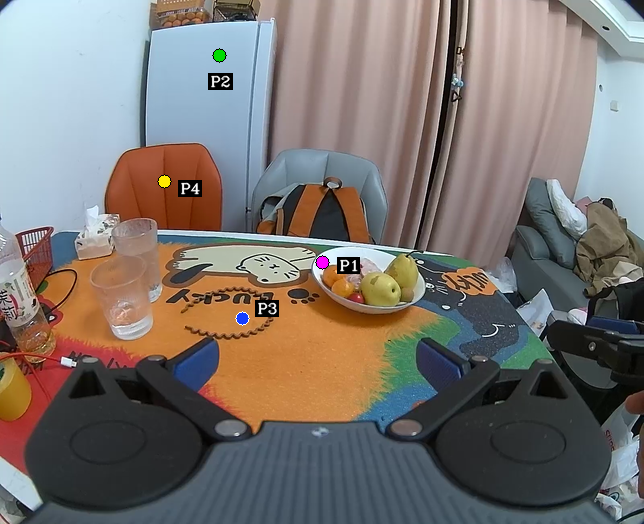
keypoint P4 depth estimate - 1055 mm
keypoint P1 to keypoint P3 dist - 190 mm
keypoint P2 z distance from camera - 938 mm
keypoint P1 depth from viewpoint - 560 mm
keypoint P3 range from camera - 447 mm
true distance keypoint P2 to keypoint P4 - 574 mm
